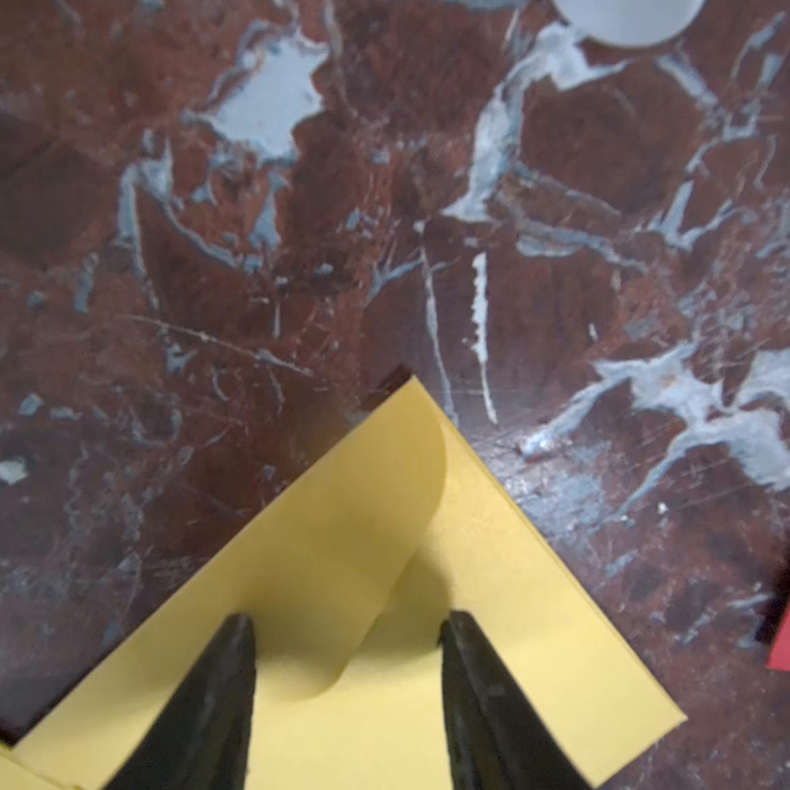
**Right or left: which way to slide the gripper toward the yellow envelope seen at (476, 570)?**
right

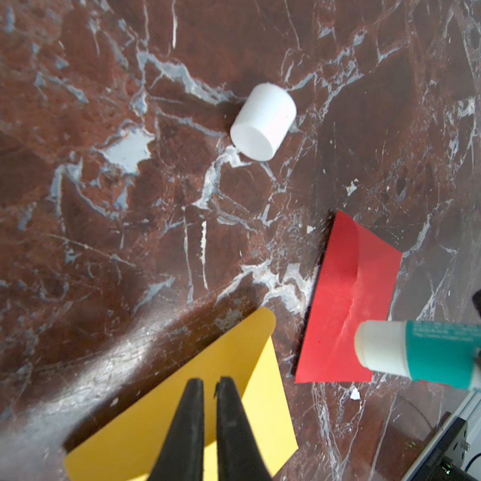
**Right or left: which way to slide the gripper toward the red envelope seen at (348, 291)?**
right

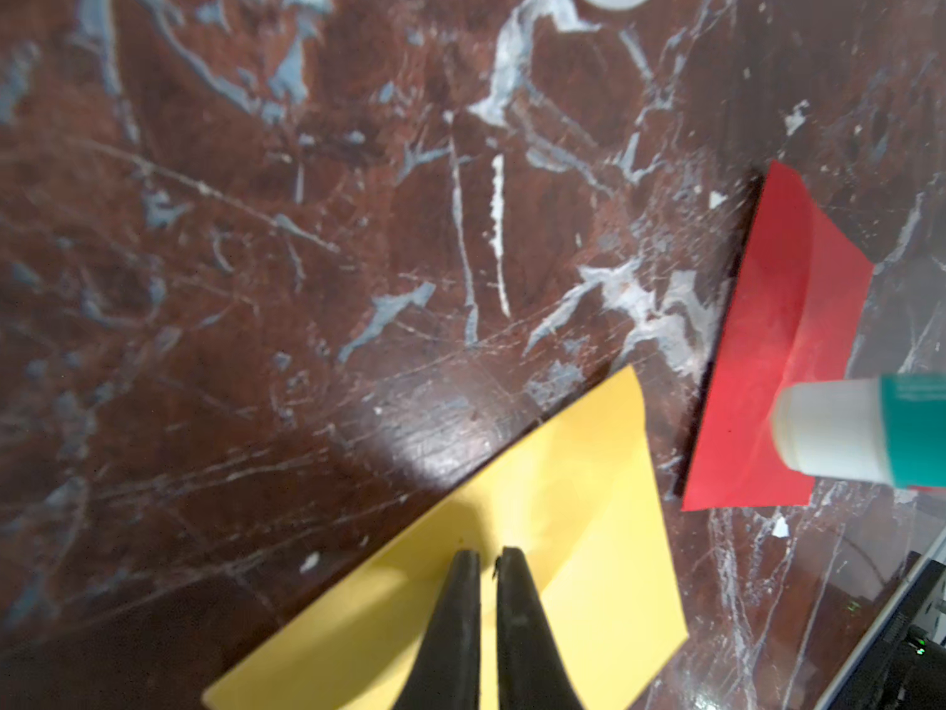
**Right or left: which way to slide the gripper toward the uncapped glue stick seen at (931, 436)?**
right

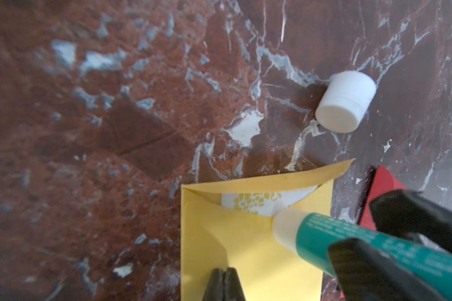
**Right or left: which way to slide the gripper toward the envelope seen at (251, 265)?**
right

